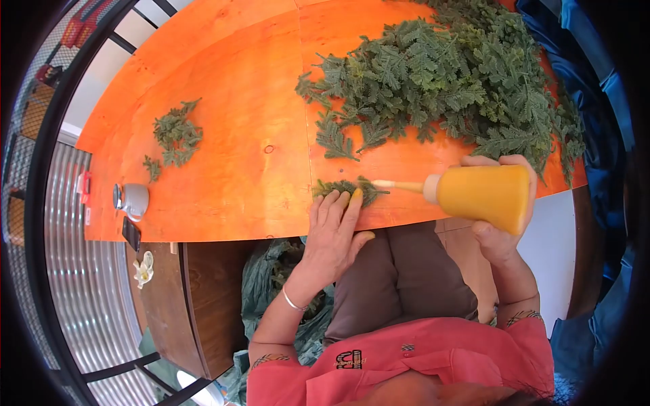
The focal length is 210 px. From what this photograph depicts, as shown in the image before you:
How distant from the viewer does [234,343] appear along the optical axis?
52.1 centimetres

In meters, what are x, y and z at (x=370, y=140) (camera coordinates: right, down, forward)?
(0.080, -0.095, 0.330)

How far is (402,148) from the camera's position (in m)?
0.330

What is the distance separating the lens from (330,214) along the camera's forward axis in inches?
11.73

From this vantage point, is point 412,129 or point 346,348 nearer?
point 346,348

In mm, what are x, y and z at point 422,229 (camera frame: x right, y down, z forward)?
(179, 55, 338)

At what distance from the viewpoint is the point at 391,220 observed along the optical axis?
1.045ft

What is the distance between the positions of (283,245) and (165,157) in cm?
44.3

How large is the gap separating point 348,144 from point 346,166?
0.037 meters

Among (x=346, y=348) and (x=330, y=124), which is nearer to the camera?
(x=346, y=348)

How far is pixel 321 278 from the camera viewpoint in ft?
0.955

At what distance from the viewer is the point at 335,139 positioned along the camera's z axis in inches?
13.48

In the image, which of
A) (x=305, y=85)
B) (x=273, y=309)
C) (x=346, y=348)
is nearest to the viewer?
(x=346, y=348)

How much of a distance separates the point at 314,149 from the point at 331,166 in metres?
0.046

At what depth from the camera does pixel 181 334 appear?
1.325 ft

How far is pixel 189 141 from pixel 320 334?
1.957 ft

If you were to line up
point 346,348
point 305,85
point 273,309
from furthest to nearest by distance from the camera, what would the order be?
point 305,85 → point 273,309 → point 346,348

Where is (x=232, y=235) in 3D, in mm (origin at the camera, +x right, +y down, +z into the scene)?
(-174, 73, 377)

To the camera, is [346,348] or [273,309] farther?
[273,309]

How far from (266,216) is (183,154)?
0.284 metres

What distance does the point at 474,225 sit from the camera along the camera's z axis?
12.7 centimetres

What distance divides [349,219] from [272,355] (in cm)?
26.2

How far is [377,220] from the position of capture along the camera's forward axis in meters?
0.323
